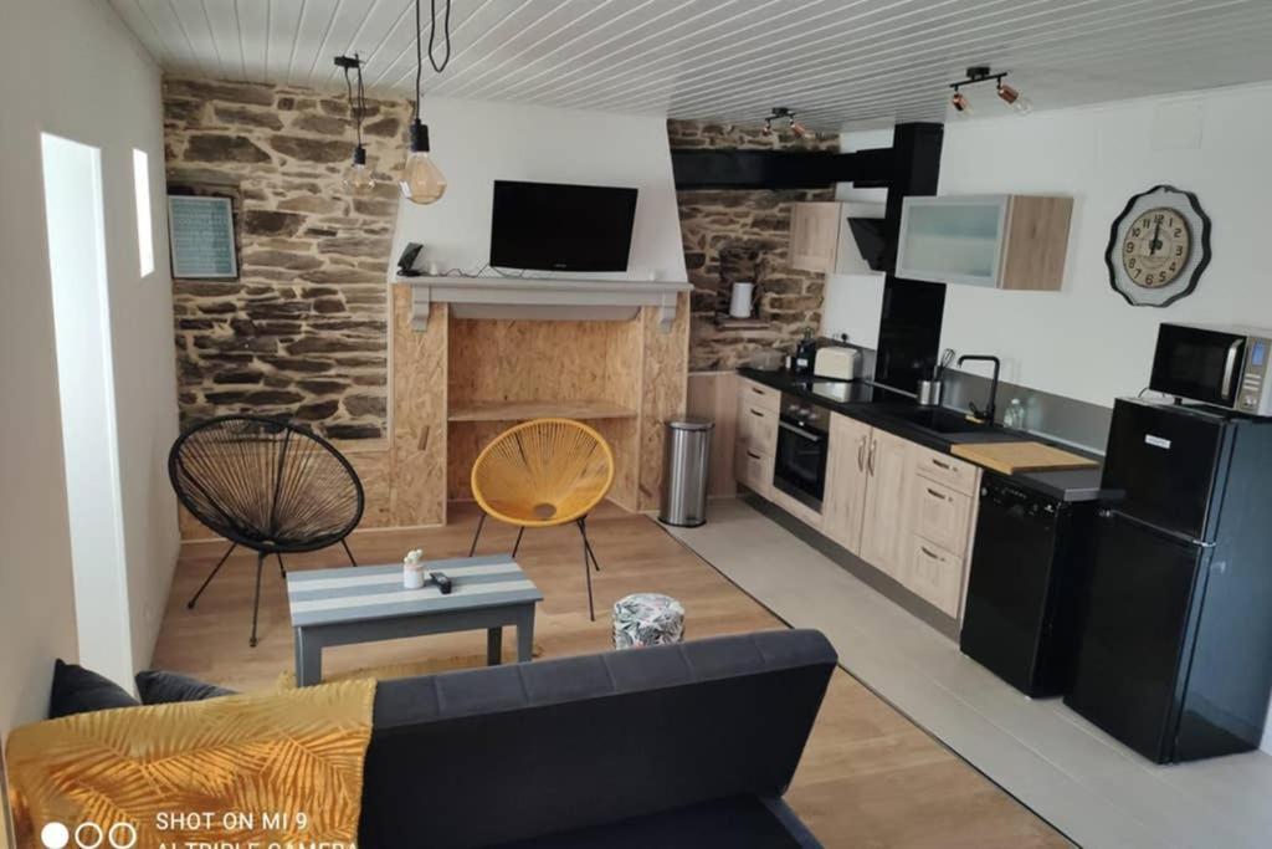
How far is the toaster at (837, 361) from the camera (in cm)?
619.1
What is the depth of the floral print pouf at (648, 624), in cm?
306.2
